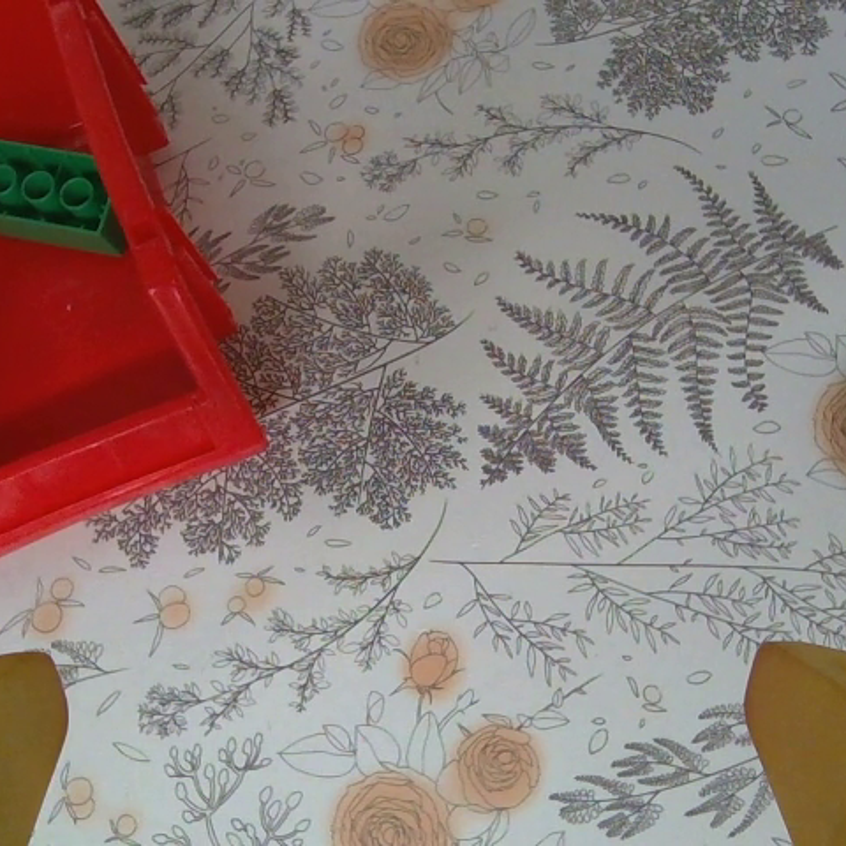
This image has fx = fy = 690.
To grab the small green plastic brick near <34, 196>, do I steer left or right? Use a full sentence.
In this image, the small green plastic brick near <34, 196> sits on the gripper's left.
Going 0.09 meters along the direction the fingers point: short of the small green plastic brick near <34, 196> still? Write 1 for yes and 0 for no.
1
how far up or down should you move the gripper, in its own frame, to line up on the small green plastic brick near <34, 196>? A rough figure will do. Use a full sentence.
In the tool frame, the small green plastic brick near <34, 196>'s up/down displacement from the approach line is 0.04 meters up.
